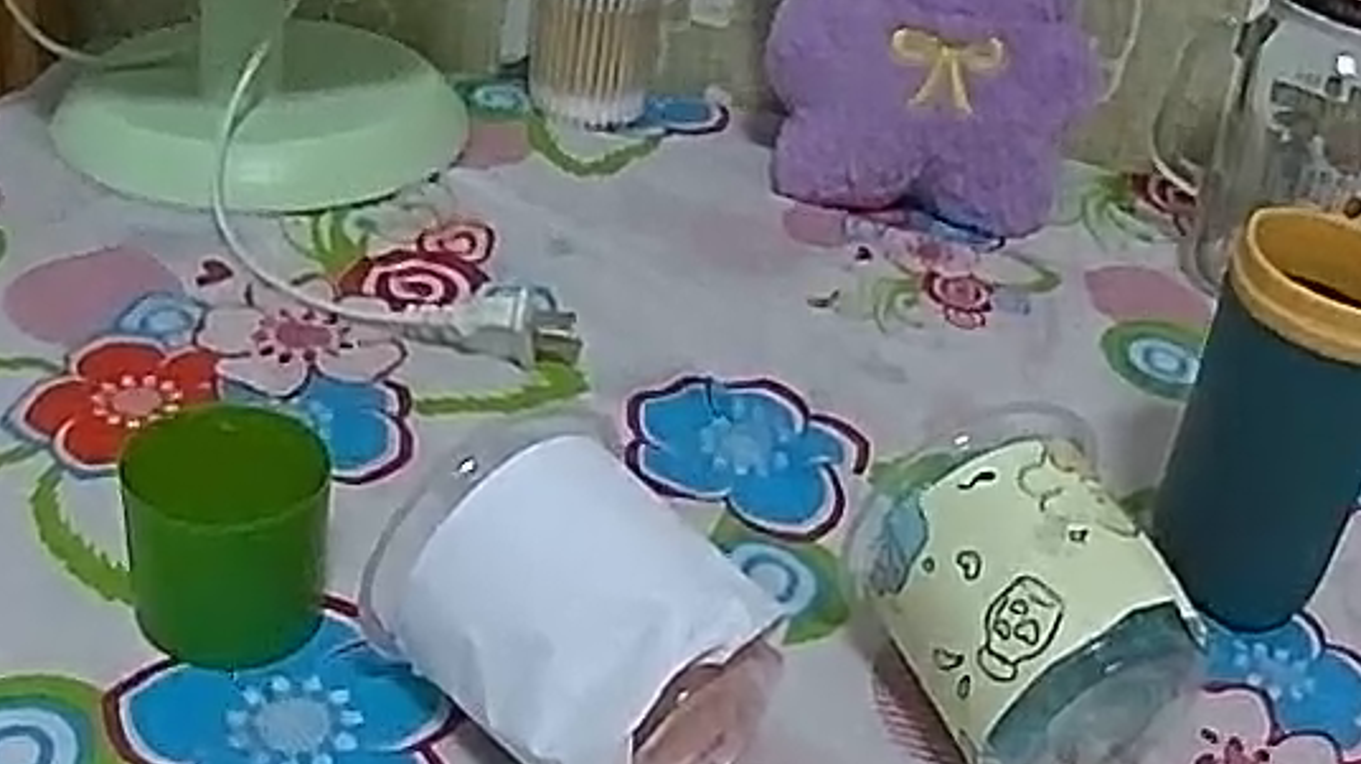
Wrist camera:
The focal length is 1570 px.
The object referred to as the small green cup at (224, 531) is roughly 6.9 cm long.
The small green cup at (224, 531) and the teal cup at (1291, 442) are 27.5 cm apart.
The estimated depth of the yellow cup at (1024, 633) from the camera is 32.9 cm.
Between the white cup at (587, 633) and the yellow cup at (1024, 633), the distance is 9.9 cm.
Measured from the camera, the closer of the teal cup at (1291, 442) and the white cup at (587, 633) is the white cup.
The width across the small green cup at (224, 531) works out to 4.7 cm.
